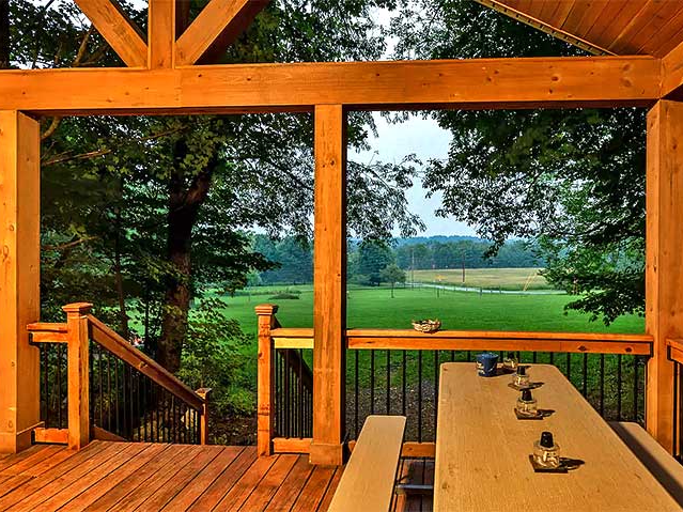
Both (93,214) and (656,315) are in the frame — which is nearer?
(656,315)

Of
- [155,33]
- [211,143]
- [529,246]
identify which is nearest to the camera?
[155,33]

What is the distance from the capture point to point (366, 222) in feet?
30.6

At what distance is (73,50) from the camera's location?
6.46m

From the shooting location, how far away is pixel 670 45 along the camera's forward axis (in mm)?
3229

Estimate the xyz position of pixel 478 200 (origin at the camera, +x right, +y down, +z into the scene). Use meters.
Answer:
(2.03, -0.82, 8.56)

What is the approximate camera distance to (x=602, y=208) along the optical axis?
7651 mm

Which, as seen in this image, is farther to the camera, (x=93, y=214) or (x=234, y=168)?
(x=234, y=168)

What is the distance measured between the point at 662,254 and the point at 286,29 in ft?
19.9

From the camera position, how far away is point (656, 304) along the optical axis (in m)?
3.42

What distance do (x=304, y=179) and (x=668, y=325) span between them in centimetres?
656

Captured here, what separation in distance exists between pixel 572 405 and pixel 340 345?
58.9 inches

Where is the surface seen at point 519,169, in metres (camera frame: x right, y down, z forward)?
(2.25, -1.09, 7.28)

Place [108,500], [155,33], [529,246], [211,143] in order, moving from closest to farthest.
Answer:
[108,500] < [155,33] < [211,143] < [529,246]

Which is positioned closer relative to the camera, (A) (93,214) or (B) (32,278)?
(B) (32,278)

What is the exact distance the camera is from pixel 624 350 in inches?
137

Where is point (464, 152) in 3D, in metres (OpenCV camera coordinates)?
(1.72, -1.45, 8.10)

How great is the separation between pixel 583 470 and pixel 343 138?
242cm

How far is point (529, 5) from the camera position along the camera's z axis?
3.61 metres

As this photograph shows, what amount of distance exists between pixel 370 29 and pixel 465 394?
7.40 metres

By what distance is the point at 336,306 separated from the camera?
3.61 metres

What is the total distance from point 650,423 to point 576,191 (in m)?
5.41

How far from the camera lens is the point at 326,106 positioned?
11.8 feet
